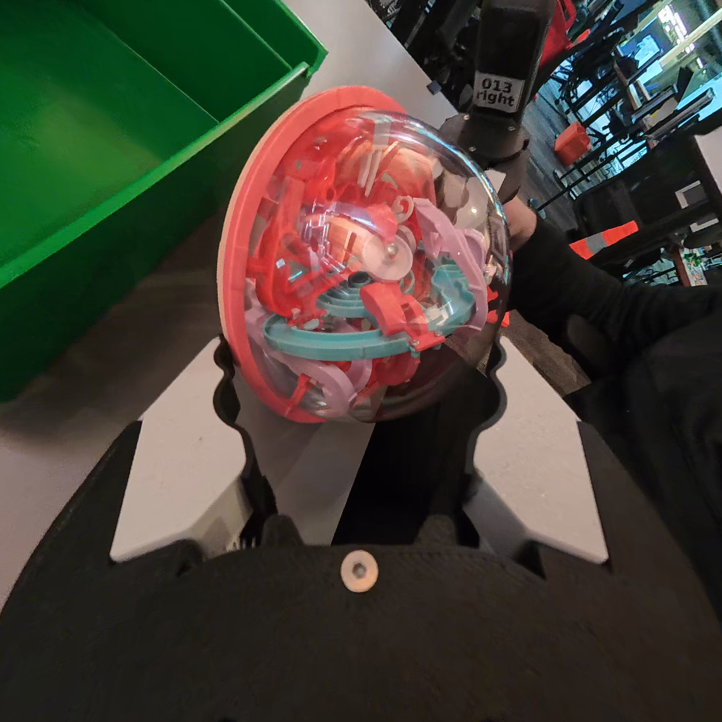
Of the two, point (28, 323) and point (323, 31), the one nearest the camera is point (28, 323).
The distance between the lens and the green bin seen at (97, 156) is 0.205 m.
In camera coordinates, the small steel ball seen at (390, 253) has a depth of 0.120 m.
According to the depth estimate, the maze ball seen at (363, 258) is 0.119 m from the camera.
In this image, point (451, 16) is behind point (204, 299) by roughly 1.684 m.
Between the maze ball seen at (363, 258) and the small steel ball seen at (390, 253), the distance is 0.011 m.
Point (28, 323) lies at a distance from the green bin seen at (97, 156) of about 0.160 m.
